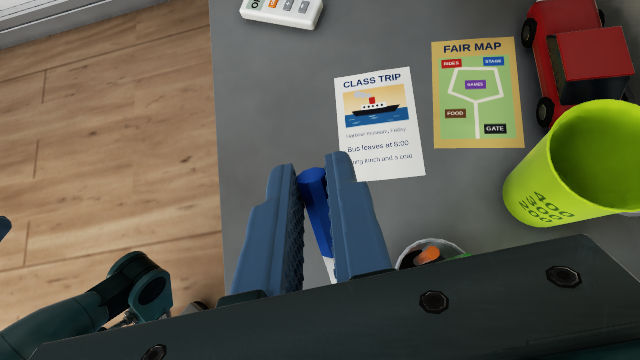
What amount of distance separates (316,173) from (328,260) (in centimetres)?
4.5

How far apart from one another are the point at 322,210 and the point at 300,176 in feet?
0.056

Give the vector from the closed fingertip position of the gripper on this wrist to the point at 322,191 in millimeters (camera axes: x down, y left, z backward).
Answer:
(6, -4, 11)

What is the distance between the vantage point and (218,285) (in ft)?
4.014

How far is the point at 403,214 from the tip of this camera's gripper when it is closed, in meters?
0.271

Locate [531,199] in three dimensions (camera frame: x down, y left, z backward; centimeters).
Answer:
(1.8, -19.4, -31.4)

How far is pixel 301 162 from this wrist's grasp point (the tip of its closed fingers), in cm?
29.2

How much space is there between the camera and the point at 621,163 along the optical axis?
297 mm

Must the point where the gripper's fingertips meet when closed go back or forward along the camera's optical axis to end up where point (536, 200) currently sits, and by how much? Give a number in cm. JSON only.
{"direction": "forward", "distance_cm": 15.4}

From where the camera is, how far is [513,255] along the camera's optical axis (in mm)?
61

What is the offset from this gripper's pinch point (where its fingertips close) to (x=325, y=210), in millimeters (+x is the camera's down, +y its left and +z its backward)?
(14, -5, 7)

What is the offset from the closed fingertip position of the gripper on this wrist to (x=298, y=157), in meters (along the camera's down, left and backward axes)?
(-0.028, 0.025, -0.293)

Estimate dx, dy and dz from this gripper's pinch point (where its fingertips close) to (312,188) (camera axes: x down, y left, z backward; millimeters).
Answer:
(5, 0, 13)

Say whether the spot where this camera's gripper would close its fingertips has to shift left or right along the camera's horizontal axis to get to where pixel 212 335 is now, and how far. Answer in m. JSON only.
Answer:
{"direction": "left", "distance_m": 0.017}

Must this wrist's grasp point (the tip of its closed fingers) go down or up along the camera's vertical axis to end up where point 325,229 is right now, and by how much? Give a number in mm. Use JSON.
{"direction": "down", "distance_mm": 23}

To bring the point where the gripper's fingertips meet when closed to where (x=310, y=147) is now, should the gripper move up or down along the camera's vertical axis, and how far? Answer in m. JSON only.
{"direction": "up", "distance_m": 0.041}

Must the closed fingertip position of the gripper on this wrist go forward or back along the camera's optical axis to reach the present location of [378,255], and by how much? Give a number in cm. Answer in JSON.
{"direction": "back", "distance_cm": 6.6}

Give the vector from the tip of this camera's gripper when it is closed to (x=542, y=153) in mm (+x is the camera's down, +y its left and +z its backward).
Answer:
(-20, -180, -121)

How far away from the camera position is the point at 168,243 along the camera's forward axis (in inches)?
51.37
